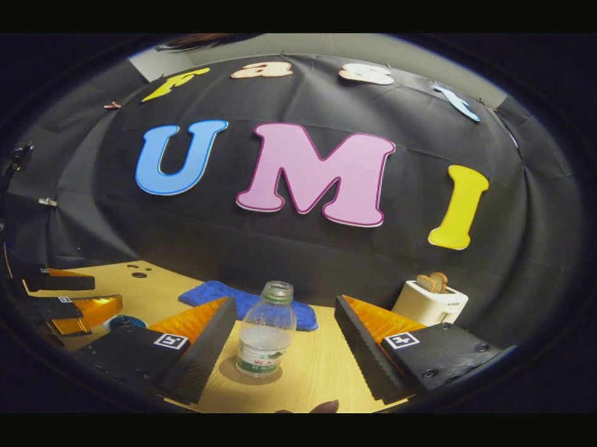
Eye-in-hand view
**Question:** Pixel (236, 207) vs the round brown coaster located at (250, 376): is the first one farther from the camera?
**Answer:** yes

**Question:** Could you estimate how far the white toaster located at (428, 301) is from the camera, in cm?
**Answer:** 46.1 cm

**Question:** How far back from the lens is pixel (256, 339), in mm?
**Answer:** 224 mm

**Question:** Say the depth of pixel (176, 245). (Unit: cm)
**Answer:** 61.6 cm

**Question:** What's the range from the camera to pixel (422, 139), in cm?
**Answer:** 56.3 cm

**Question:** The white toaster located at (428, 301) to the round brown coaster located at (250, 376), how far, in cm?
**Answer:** 50.6 cm

